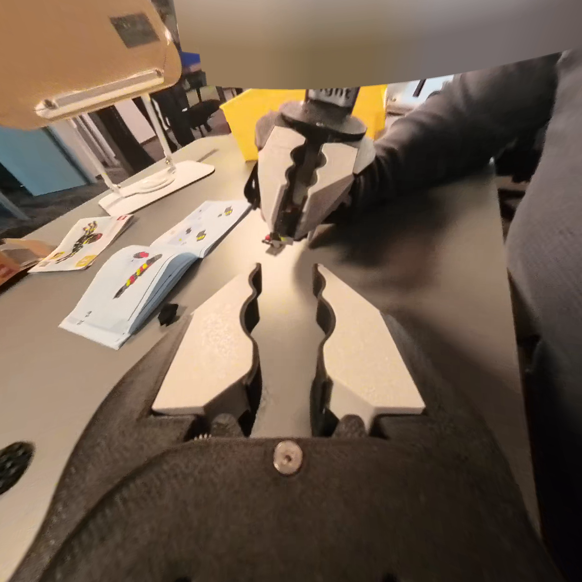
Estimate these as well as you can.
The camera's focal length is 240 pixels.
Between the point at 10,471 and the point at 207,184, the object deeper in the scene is the point at 207,184.
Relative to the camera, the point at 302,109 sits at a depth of 199 millimeters.
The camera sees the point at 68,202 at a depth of 3044 millimeters.
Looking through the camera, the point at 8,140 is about 3037 millimeters away.
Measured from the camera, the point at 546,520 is 111 millimeters away.
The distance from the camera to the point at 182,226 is 370 millimeters.
